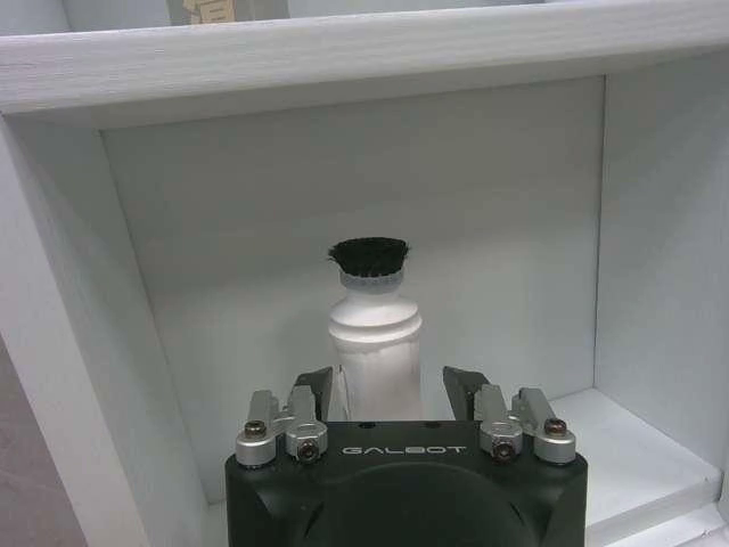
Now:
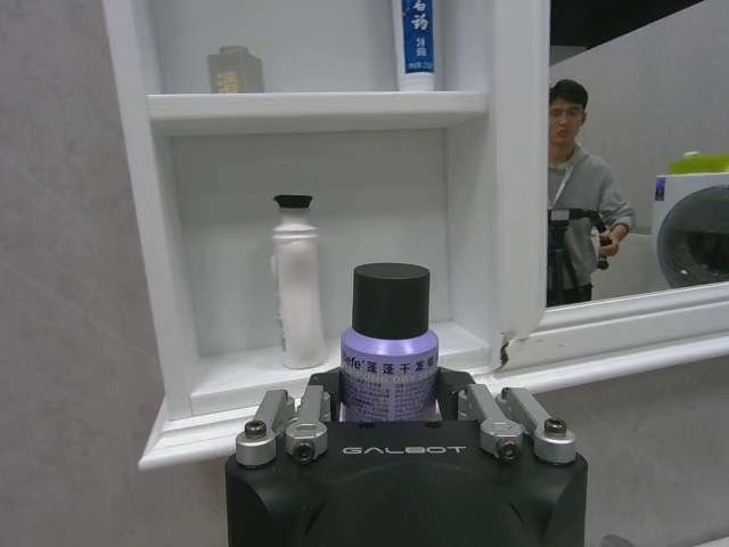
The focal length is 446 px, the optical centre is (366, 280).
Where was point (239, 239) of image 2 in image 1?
[256, 309]
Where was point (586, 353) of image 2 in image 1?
out of view
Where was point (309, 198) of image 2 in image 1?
[401, 248]
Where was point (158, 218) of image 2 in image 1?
[71, 363]
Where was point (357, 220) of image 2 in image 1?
[455, 253]
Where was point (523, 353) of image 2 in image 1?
out of view
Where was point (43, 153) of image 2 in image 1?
out of view
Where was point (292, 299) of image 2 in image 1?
hidden
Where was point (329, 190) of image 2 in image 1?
[409, 207]
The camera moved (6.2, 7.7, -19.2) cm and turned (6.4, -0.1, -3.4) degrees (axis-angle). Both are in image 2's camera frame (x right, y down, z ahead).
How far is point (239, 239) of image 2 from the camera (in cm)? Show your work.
Match in image 1: (256, 309)
Lens distortion: small
With the camera's turn undone = (256, 309) rotated by (-6.4, 0.1, 3.4) degrees = (252, 353)
Disparity in y = 353 - 239 = 114 px
Pixels from centre = 353 - 280 = 73 px
Depth = (focal length · move down - pixels from centre · move ahead) / disparity = (446 · 7.7 - 73 · (-19.2)) / 114 = (3434.2 - (-1401.6)) / 114 = 4835.8 / 114 = 42.4 cm
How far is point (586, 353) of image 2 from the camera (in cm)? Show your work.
Match in image 1: out of view, so can't triangulate
Depth by eye ≈ 41.5 cm
